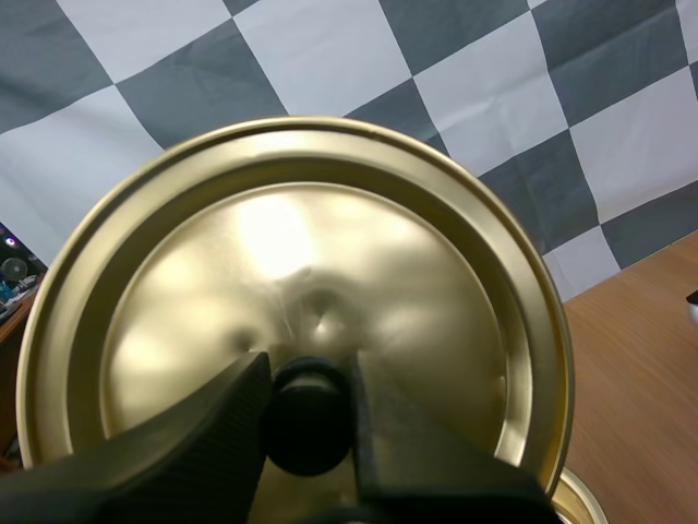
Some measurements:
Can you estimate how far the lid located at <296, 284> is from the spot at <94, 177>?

~49.4 cm

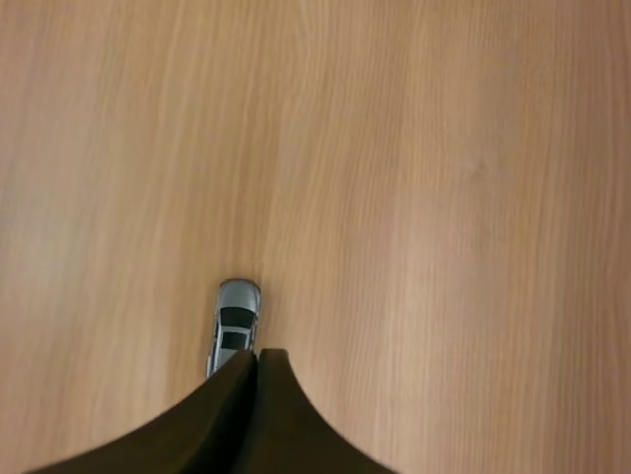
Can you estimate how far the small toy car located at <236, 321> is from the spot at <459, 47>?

~24.9 cm

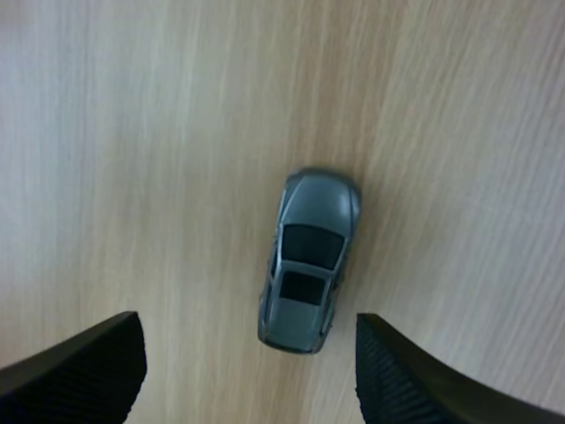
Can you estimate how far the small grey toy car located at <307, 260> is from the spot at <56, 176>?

~10.9 cm

